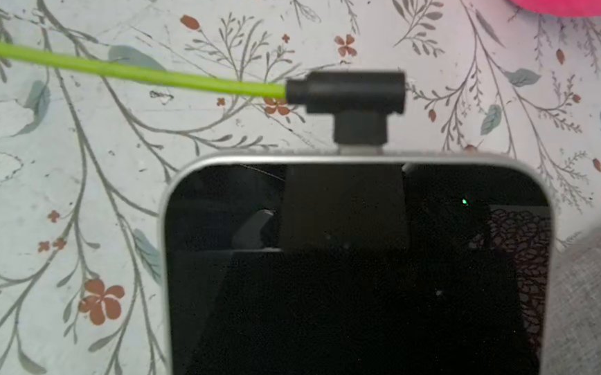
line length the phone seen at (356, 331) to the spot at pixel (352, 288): 0.008 meters.
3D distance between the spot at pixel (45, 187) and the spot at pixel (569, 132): 0.284 meters.
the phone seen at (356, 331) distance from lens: 0.095 meters.
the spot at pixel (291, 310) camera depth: 0.095 meters.
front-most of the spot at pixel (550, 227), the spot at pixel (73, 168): The spot at pixel (550, 227).
